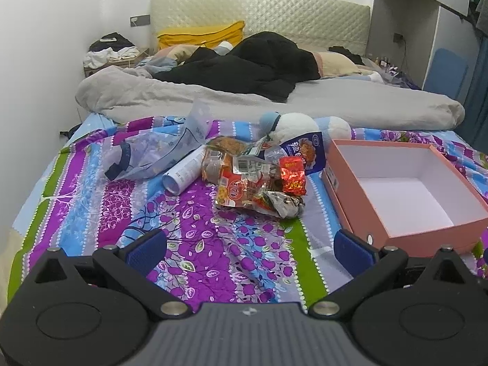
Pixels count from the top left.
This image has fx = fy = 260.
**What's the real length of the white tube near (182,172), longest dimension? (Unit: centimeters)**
approximately 11.9 cm

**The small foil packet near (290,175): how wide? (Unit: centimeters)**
approximately 5.9 cm

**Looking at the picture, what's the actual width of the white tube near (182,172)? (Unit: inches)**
approximately 2.3 in

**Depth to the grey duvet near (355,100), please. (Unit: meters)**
approximately 0.970 m

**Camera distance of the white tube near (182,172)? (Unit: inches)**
approximately 23.0 in

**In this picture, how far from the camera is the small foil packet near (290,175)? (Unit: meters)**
approximately 0.595 m

